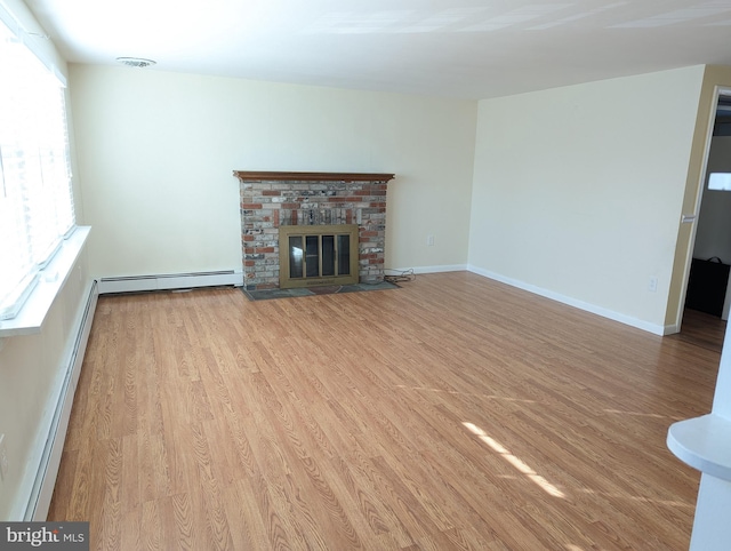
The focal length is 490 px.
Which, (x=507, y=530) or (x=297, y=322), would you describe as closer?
(x=507, y=530)

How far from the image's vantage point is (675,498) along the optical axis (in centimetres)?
208

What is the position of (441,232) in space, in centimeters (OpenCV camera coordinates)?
(100, -56, 637)

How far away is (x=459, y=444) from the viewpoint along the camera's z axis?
2.46 m

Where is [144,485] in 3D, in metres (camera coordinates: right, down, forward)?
(-0.95, 0.90, 2.08)

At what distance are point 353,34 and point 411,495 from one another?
8.75ft

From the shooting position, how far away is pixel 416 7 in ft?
8.20

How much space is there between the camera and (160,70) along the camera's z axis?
4.66m

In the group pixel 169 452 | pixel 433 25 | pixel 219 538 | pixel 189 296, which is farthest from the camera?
pixel 189 296

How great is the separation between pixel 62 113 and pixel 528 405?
3920mm

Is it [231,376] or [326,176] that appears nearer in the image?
[231,376]

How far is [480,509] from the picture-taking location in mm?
1995

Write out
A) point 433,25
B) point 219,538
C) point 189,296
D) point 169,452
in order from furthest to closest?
point 189,296
point 433,25
point 169,452
point 219,538

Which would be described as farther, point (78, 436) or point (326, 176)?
point (326, 176)

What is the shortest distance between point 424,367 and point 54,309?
227 centimetres

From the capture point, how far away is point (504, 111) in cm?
577

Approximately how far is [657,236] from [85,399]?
446cm

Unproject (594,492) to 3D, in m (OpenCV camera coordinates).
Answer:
(1.00, 0.94, 2.11)

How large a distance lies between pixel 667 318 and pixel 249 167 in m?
4.28

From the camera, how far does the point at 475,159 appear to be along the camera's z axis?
20.9 ft

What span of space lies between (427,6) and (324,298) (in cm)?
315

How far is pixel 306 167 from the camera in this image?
552 cm

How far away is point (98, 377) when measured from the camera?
3084 millimetres
